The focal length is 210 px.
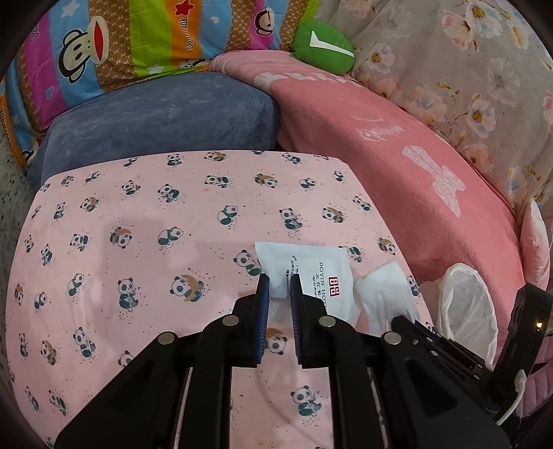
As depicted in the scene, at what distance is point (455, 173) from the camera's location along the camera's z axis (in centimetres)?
51.1

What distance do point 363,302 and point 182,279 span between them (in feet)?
0.593

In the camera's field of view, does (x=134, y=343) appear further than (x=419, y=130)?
No

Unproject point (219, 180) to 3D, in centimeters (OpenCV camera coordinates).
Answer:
(-9.0, -6.7, 29.7)

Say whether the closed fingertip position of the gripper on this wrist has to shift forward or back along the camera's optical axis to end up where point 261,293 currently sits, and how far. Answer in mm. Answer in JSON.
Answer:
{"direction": "back", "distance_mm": 30}

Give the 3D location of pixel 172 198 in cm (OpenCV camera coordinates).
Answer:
(-14.7, -3.7, 25.8)

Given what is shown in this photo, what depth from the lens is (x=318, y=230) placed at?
288 millimetres

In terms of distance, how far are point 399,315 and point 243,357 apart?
0.574ft

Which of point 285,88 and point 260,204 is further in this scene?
point 285,88

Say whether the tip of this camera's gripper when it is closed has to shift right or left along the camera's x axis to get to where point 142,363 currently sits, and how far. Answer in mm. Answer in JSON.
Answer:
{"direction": "left", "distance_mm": 47}

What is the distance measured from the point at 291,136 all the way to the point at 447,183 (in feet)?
1.544

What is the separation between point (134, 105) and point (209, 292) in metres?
0.557

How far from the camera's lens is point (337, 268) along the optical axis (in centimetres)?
17.2

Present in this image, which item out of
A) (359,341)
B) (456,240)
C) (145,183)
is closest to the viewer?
(359,341)

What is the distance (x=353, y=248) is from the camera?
0.284 metres

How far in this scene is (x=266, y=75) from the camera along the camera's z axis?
566mm

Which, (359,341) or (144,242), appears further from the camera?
(144,242)

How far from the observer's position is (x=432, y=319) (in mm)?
246

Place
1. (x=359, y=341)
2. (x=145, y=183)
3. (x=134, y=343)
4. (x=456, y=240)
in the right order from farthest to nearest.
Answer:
(x=456, y=240), (x=145, y=183), (x=134, y=343), (x=359, y=341)

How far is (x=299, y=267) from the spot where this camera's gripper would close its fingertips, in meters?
0.031

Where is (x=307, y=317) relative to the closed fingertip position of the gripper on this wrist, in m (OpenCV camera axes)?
(0.011, 0.004, -0.046)

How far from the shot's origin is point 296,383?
0.167 meters

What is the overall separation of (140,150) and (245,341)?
0.464 metres

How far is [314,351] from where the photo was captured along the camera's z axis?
6.6cm

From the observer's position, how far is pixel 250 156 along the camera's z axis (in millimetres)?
351

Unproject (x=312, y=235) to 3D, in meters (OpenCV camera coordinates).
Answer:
(0.042, 0.012, 0.280)

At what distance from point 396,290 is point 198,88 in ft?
2.359
